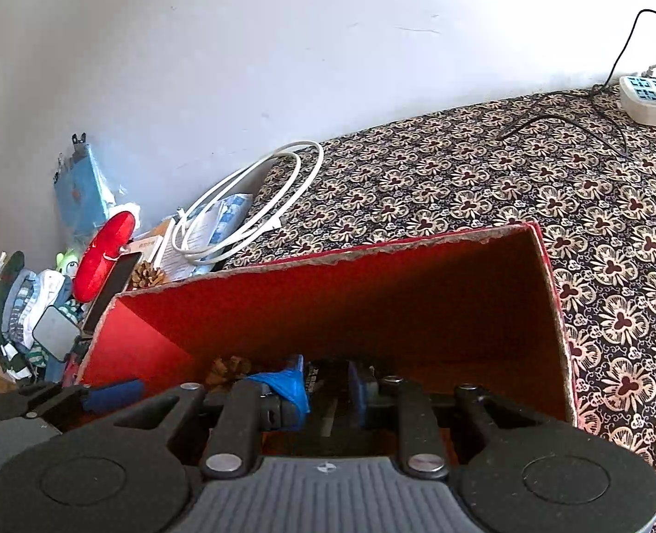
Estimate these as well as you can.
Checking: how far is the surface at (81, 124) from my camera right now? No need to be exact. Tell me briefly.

Measured from the camera, the surface at (81, 124) is 23 in away.

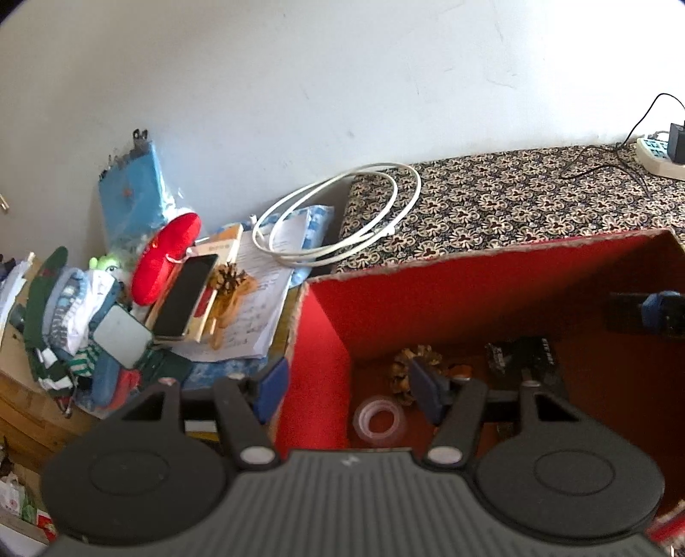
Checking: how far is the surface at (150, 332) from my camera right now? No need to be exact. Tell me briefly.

Measured from the camera, the surface at (150, 332) is 15 in away.

